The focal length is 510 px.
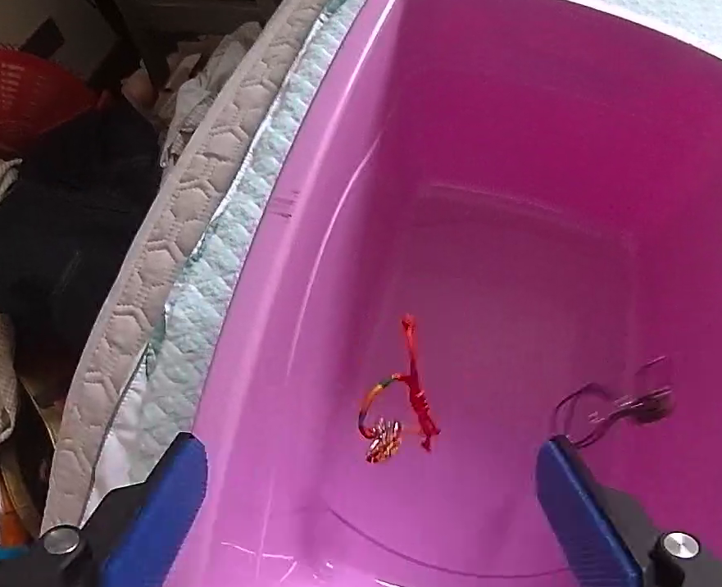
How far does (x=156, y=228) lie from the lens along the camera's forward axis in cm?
41.3

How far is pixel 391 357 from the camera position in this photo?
34.6 centimetres

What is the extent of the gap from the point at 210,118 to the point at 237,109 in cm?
2.8

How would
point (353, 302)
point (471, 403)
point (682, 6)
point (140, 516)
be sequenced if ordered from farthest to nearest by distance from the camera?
1. point (682, 6)
2. point (471, 403)
3. point (353, 302)
4. point (140, 516)

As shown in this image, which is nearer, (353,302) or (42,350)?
(353,302)

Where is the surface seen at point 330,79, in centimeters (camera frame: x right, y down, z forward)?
(-1.3, -9.2, 20.4)

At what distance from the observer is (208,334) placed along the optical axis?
351 millimetres

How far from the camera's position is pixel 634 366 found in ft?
1.090

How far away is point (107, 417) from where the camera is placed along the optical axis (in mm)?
354

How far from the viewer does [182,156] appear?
43.8cm

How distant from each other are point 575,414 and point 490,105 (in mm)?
219

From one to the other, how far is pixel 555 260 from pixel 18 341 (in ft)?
2.196

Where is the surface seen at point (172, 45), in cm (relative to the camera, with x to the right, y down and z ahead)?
(-35.3, -46.4, 81.2)

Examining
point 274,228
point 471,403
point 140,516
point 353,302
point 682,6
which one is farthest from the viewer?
point 682,6

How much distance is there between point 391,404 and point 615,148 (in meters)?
0.233

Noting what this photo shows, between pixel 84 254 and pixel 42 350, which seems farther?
pixel 42 350

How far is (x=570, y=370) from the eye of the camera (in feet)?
1.104

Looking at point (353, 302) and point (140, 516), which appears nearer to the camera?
point (140, 516)

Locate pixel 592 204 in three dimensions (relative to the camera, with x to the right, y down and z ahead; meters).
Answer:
(0.179, -0.070, 0.356)

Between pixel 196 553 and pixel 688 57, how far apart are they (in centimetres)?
33.1

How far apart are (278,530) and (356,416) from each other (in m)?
0.117

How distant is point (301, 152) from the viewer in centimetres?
19.0

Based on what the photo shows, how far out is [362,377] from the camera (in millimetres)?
341
